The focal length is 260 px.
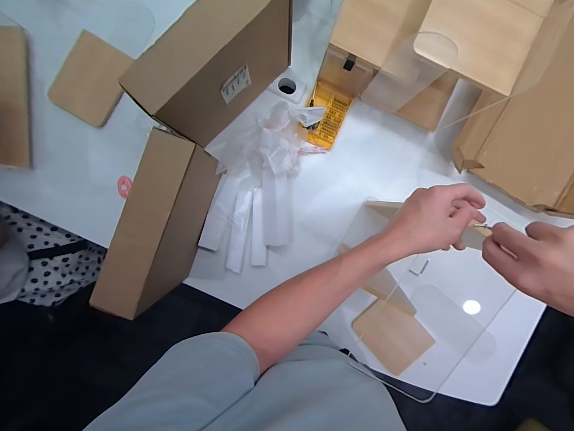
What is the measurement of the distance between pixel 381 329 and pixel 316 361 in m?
0.420

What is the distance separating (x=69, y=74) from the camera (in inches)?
21.51

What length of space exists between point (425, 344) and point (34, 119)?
1.187m

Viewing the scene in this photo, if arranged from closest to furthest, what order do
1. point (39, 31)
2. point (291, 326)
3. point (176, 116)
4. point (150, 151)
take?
point (291, 326)
point (150, 151)
point (176, 116)
point (39, 31)

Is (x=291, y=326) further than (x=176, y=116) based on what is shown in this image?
No

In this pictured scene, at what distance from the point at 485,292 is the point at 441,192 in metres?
0.620

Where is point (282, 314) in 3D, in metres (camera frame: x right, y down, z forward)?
(-0.005, 0.130, 0.334)

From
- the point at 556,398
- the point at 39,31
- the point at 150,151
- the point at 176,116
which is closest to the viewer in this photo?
the point at 150,151

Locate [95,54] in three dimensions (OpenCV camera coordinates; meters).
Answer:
(-0.452, -0.380, 0.604)

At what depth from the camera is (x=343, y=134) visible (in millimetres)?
702

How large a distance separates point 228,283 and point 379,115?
62.8 centimetres

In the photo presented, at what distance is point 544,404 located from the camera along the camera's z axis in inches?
51.79

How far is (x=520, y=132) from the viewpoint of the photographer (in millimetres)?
708

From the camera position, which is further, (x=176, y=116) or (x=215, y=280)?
(x=215, y=280)

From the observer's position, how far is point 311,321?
0.350m

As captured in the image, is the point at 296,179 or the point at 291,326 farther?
the point at 296,179

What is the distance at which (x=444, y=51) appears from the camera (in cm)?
45.4

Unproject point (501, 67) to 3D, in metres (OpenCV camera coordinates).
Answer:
(0.388, -0.267, 0.462)

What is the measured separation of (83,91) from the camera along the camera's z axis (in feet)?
1.884

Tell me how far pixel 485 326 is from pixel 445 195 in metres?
0.665

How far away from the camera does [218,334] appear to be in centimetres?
32.5

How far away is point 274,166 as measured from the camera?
0.621 m

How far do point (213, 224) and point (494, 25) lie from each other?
0.709 metres
